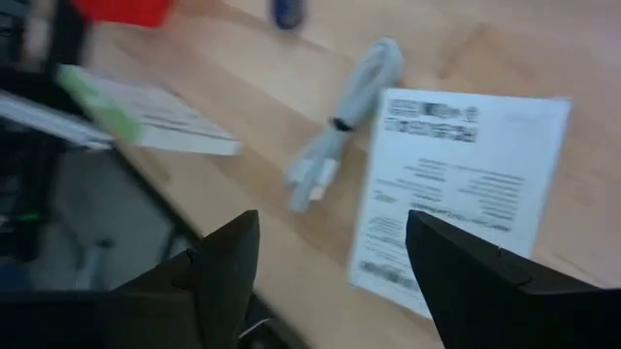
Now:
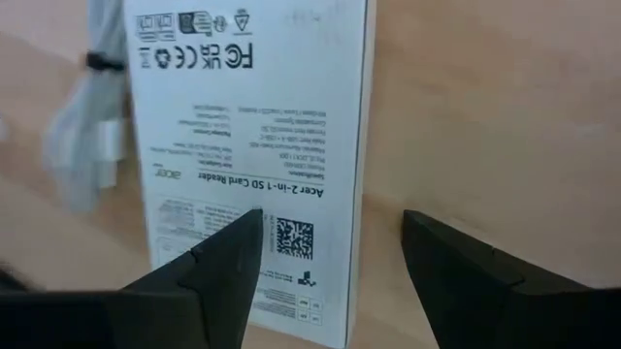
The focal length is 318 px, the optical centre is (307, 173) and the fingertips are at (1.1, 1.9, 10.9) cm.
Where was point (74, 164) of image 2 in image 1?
[303, 181]
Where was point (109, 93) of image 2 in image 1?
[339, 143]
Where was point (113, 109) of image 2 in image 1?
[337, 153]
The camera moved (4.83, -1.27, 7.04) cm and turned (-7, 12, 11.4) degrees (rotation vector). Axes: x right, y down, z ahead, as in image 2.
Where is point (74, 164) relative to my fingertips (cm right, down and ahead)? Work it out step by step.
Match in image 1: (303, 181)
Lens distortion: small
Corrected for the turn = (303, 181) rotated by (7, -12, -11.4) degrees = (233, 149)
Parallax in x = 233 - 74 = 159 px
Pixels from centre = 233 - 307 = -74 px
Depth = (focal length × move right - pixels from centre × move ahead) / parallax = (318 × 4.83 - (-74) × 7.04) / 159 = (1535.94 - (-520.96)) / 159 = 2056.9 / 159 = 12.9 cm
Right of the camera ≈ -9.6 cm
Down from the camera ≈ -0.4 cm
Offset = (right, down, depth) - fingertips = (-9.6, -0.4, 12.9) - (1.1, 1.9, 10.9) = (-10.7, -2.3, 2.0) cm
Is that point where the fingertips would close? no
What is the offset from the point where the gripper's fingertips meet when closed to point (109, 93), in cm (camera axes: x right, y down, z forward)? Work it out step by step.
Match in image 1: (339, 143)
Lens distortion: small
Corrected for the turn = (339, 143) rotated by (7, -12, -11.4) degrees = (262, 104)
Parallax in x = 262 - 109 = 153 px
Pixels from centre = 262 - 307 = -45 px
Depth = (focal length × move right - pixels from centre × move ahead) / parallax = (318 × 4.83 - (-45) × 7.04) / 153 = (1535.94 - (-316.8)) / 153 = 1852.74 / 153 = 12.1 cm
Right of the camera = (x - centre x) × depth / focal length = (109 - 307) × 12.1 / 318 = -7.5 cm
Down from the camera = (y - centre y) × depth / focal length = (93 - 173) × 12.1 / 318 = -3.0 cm
Offset = (right, down, depth) - fingertips = (-7.5, -3.0, 12.1) - (1.1, 1.9, 10.9) = (-8.6, -4.9, 1.2) cm
Is that point where the fingertips would close? no
